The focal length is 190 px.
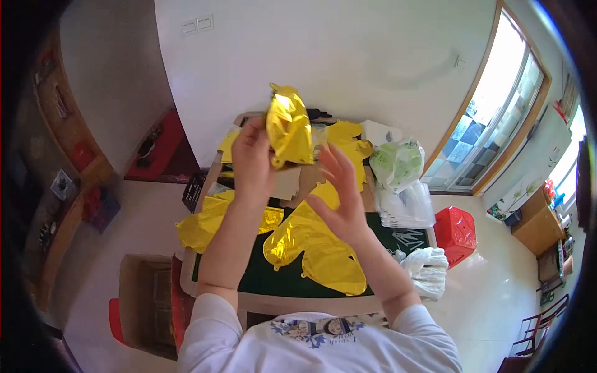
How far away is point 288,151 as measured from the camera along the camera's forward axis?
0.249 meters

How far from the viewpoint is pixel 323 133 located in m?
0.928

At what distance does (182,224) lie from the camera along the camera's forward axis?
54.9 cm

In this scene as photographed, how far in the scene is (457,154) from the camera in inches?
57.17

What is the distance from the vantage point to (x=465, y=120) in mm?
1161

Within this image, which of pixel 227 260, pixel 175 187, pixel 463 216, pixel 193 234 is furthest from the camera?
pixel 175 187

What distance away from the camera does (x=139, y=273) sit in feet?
1.787

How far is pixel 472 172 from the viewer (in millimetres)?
1757

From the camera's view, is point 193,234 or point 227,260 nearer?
point 227,260

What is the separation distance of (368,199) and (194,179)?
1417 millimetres

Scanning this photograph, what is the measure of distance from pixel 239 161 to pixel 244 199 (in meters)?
0.050

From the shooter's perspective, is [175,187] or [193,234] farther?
[175,187]

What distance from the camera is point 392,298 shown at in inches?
11.20

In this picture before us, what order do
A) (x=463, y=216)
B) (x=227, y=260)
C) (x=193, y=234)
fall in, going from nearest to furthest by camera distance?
1. (x=227, y=260)
2. (x=193, y=234)
3. (x=463, y=216)

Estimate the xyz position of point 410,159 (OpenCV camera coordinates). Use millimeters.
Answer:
(506, -115, 767)

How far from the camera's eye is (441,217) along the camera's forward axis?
100.3 centimetres

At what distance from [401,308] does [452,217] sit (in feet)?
3.413

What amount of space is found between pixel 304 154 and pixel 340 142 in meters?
0.674

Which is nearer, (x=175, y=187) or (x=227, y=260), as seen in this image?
(x=227, y=260)

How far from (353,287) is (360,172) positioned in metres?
0.479

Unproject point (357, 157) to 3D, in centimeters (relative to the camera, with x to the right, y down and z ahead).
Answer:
(26.2, -12.4, 84.2)

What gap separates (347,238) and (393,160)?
1.865ft

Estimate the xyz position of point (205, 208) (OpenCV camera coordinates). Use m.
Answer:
(-0.329, 0.085, 0.605)
